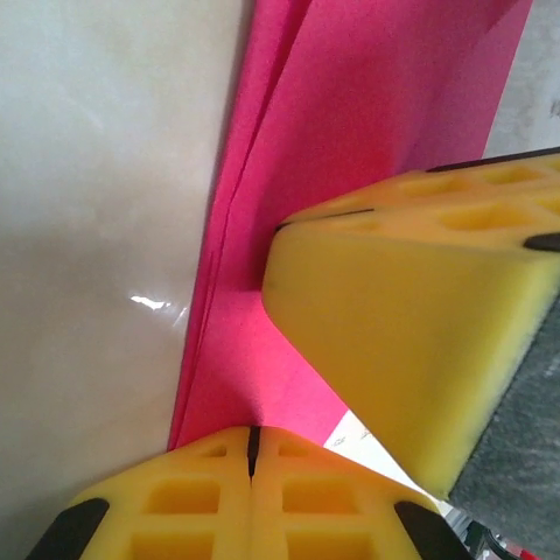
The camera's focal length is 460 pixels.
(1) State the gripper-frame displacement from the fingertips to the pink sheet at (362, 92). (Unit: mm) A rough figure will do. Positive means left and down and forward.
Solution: (-19, -67, +17)
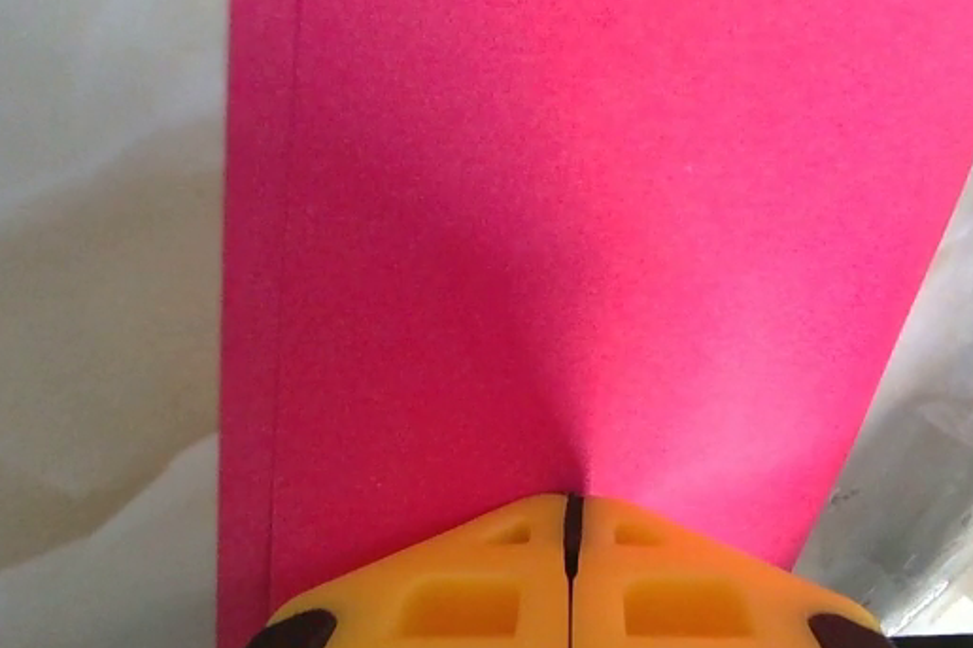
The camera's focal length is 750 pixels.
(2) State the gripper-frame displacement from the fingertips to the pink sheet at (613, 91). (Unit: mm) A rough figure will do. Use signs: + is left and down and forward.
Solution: (-4, -56, +1)
